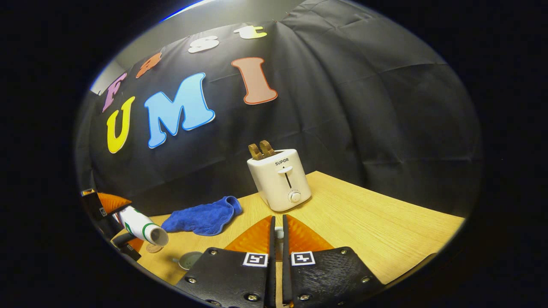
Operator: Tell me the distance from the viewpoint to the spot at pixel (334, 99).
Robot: 46.1 cm
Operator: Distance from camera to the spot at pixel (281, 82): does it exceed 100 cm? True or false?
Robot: False
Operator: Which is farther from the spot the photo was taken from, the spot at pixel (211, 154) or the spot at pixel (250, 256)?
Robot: The spot at pixel (211, 154)
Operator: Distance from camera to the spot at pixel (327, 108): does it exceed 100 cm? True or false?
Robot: False
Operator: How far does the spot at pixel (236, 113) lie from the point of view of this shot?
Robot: 52.9 cm
